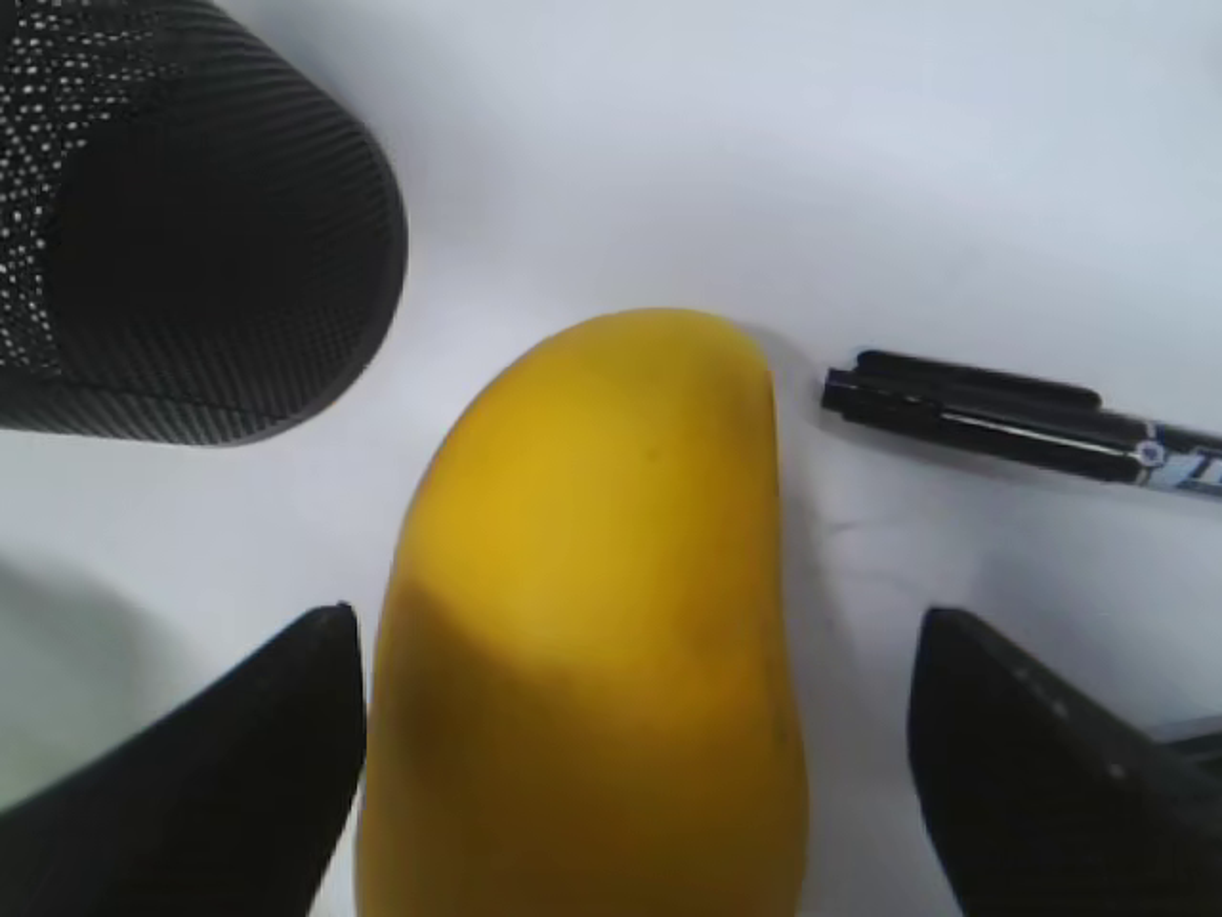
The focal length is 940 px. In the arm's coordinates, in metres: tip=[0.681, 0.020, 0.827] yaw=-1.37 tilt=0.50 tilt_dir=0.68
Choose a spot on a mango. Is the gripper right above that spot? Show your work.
Mango: pixel (592, 633)
Where the gripper would land: (632, 702)
Offset right in the picture ~ 0.000 m
Offset up in the picture ~ 0.012 m
Picture right, in the arm's axes = (cos(yaw), sin(yaw)) = (cos(-1.37), sin(-1.37)) = (0.199, -0.980)
Picture up, in the arm's axes = (-sin(yaw), cos(yaw)) = (0.980, 0.199)
Move = offset right * picture right + offset up * picture up = 0.000 * (0.199, -0.980) + 0.012 * (0.980, 0.199) = (0.012, 0.002) m
Target = tip + move = (0.681, 0.020) + (0.012, 0.002) = (0.693, 0.022) m
Distance to move = sqrt(0.012**2 + 0.002**2) = 0.012 m
Lined up (within 0.02 m)? 0.012 < 0.02, so yes
